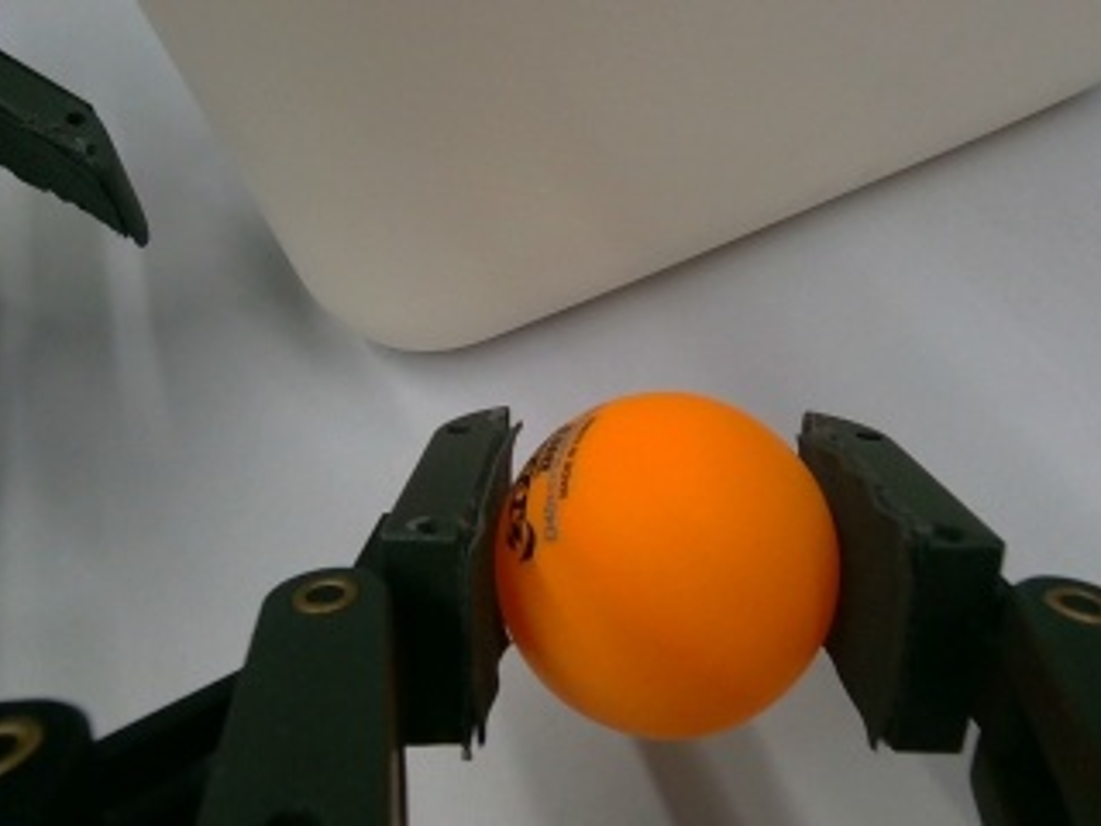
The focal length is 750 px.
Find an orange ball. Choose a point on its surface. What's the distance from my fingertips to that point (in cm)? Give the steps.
Where the fingertips would meet: pixel (639, 456), depth ≈ 11.2 cm
Orange ball: pixel (665, 542), depth ≈ 6.4 cm
Ahead = object depth - fingertip depth = 6.4 - 11.2 = -4.8 cm
Right of the fingertips ≈ -0.2 cm
Down from the fingertips ≈ 0.4 cm
Total distance = sqrt(ahead^2 + right^2 + down^2) = sqrt((-4.8)^2 + (-0.2)^2 + 0.4^2) = 4.8 cm
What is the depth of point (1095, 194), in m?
0.195
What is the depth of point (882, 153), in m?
0.183
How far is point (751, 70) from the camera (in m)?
0.145
